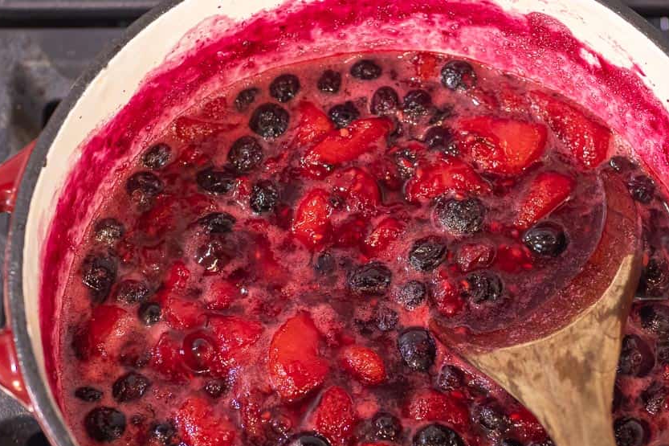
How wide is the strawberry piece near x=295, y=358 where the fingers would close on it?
Roughly 2.0 centimeters
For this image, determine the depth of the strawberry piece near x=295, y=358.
Roughly 60.9 centimeters
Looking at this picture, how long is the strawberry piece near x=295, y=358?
Roughly 3.1 centimeters
